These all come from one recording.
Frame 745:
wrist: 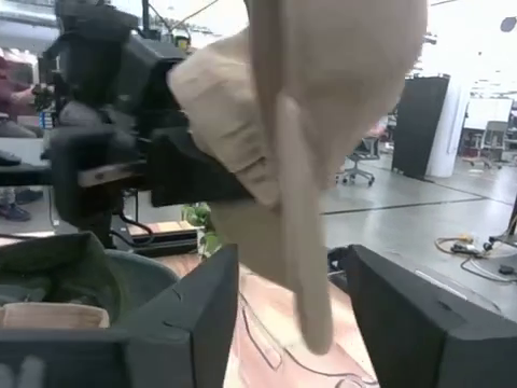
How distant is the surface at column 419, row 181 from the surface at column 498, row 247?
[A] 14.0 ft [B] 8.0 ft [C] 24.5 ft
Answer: B
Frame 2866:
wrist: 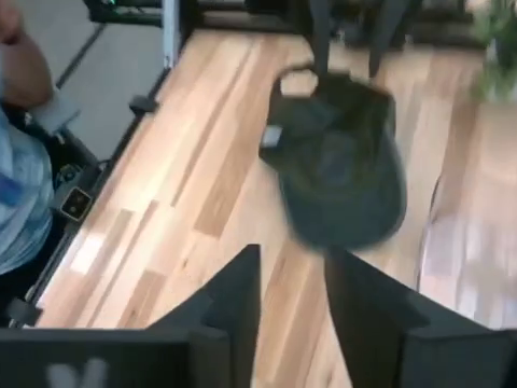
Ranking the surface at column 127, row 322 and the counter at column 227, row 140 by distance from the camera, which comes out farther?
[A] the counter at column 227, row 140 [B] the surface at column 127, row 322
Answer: A
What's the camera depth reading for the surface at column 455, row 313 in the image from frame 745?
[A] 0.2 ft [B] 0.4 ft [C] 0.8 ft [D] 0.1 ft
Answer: A
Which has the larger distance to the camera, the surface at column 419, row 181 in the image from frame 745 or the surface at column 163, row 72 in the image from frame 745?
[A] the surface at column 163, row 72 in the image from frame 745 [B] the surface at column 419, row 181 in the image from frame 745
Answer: B
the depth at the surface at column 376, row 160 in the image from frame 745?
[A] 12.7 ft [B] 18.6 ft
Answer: B
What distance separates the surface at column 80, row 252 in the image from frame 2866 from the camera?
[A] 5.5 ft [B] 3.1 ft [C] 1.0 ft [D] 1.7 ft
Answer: D
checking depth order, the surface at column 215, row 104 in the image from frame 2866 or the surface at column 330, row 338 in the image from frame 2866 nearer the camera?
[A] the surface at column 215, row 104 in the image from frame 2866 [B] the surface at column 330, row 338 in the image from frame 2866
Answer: B
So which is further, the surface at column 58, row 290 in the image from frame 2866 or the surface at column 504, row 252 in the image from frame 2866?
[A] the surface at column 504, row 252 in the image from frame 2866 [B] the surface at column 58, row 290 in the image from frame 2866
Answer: B
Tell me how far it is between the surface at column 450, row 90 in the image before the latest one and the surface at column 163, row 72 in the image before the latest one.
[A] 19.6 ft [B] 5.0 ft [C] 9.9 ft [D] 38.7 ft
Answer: A
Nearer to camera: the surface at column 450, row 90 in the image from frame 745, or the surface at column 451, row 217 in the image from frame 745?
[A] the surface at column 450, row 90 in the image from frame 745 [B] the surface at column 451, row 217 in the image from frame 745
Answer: B
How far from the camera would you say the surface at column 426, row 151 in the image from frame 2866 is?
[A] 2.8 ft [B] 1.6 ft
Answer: B
